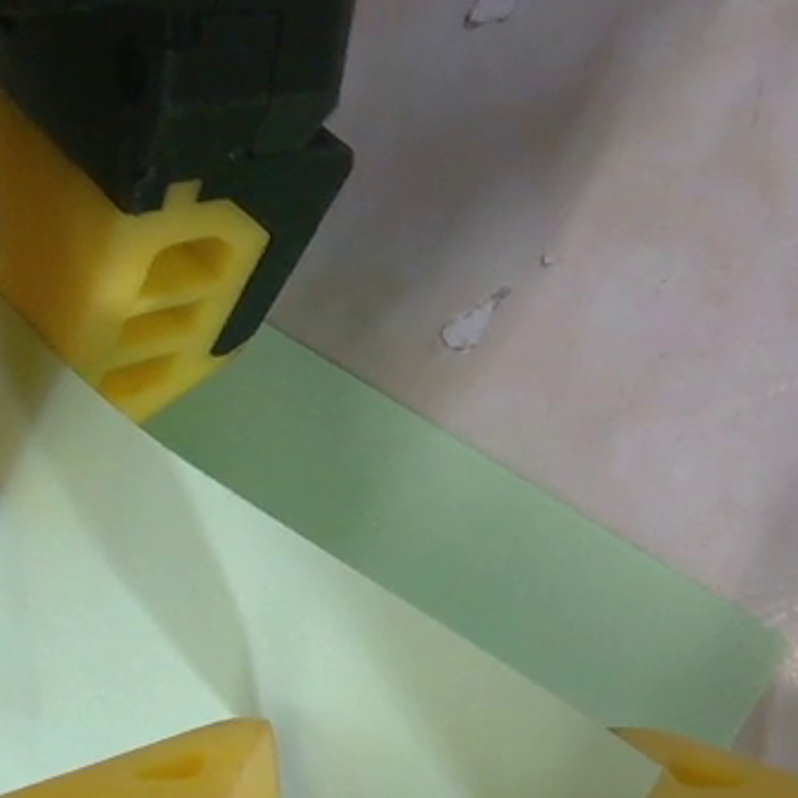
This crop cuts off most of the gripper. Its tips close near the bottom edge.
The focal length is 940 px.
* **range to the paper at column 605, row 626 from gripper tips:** 4 cm.
